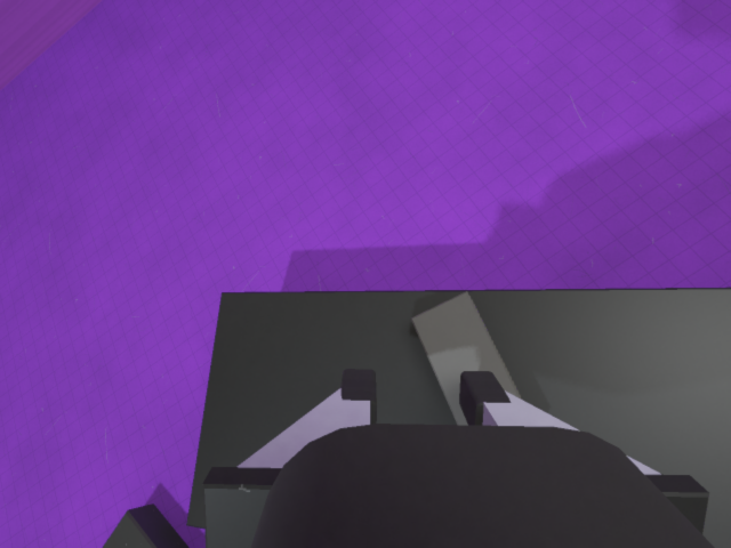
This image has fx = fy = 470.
From where the picture was taken, the block at (459, 347) is about 15.9 centimetres away.
Out of point (442, 113) and the box at (546, 340), closest to the camera is the box at (546, 340).
From the viewpoint of this photo, point (383, 271) is 24.3 centimetres away.
Relative to the camera, point (117, 230) sits at a depth of 31.7 centimetres.
Going straight from the box at (546, 340) to point (242, 276) covers 17.4 centimetres.
Point (226, 451) is at a depth of 19.2 centimetres.
From the viewpoint of this photo, point (242, 276) is 27.2 centimetres away.
